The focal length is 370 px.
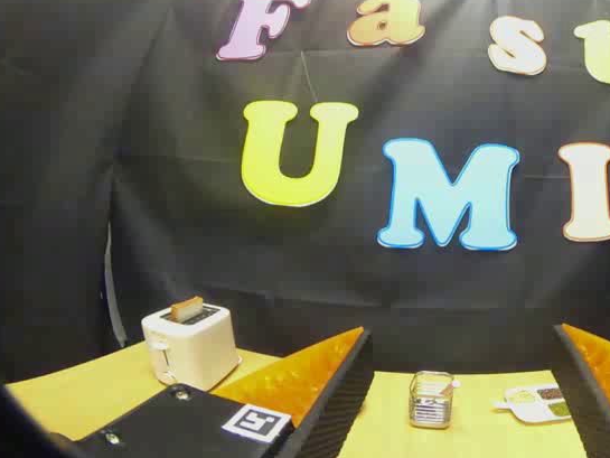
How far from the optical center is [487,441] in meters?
0.439

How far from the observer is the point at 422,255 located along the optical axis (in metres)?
0.792

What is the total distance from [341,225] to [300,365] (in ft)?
2.452

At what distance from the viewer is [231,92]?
1.035 m

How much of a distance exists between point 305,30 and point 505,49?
1.964 ft

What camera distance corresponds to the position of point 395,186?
0.816 meters

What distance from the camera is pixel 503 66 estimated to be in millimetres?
740

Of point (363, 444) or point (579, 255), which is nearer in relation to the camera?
point (363, 444)

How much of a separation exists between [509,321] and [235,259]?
0.704 m

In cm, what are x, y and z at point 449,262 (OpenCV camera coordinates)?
(31.5, 9.0, 76.9)

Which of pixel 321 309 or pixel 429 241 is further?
pixel 321 309

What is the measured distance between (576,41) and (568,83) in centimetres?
17.9

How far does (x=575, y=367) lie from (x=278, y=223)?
85.9 cm

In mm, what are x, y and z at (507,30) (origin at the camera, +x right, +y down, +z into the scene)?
(498, -624, 741)

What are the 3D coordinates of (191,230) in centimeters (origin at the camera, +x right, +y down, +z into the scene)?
(-33.8, 1.2, 104.3)

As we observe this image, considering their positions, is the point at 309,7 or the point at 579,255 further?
the point at 309,7

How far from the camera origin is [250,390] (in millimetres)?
111

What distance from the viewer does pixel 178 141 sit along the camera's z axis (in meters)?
1.088

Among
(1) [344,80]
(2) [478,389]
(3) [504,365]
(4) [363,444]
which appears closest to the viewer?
(4) [363,444]

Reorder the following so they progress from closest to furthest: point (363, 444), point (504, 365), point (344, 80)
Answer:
point (363, 444)
point (504, 365)
point (344, 80)

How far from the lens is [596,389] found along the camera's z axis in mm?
74

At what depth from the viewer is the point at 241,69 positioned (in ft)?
3.392

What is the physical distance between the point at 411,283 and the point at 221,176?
1.976ft
